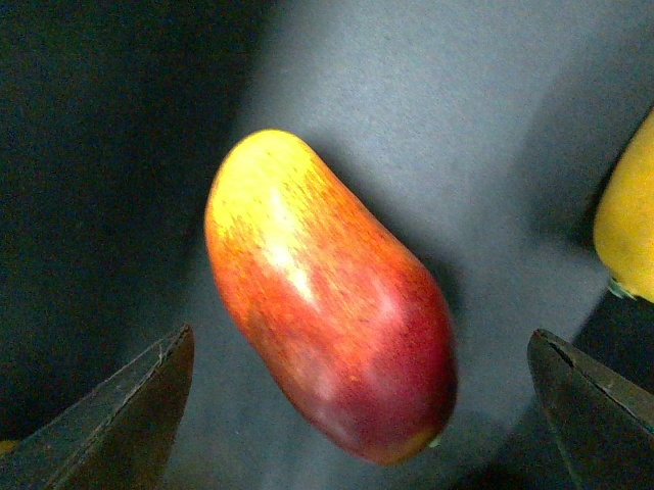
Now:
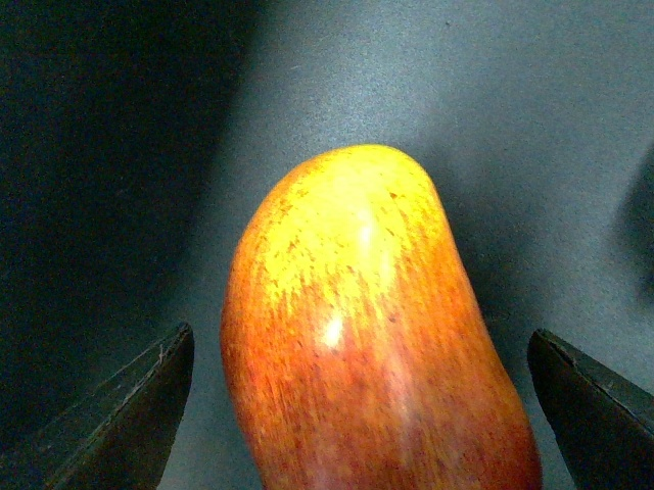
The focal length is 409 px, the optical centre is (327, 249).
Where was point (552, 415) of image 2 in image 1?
on the gripper
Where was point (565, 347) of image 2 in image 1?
on the gripper
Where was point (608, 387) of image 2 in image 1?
on the gripper
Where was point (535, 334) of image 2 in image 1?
on the gripper
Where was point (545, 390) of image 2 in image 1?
on the gripper
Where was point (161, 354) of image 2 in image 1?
on the gripper
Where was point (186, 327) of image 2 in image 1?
on the gripper
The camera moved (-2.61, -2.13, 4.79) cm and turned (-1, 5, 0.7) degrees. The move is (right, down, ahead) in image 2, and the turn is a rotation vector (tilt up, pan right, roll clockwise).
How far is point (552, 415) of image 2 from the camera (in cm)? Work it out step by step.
Same point in image 1: it moves with the camera, so can't triangulate
Estimated depth ≈ 9.1 cm
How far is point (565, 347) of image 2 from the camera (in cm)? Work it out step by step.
Same point in image 1: it moves with the camera, so can't triangulate
Estimated depth ≈ 9.0 cm
